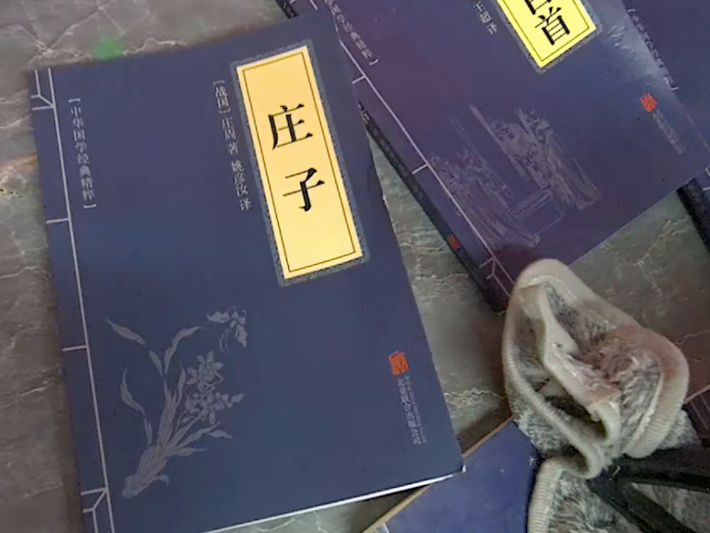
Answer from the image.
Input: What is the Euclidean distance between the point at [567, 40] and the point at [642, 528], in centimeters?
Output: 21.3cm.
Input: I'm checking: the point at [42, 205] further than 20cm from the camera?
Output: Yes.
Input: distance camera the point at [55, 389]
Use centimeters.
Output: 21.3cm.
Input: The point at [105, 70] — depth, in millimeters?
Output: 258mm.
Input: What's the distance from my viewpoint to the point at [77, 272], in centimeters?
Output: 22.3cm.
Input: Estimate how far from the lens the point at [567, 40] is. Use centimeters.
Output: 34.1cm.
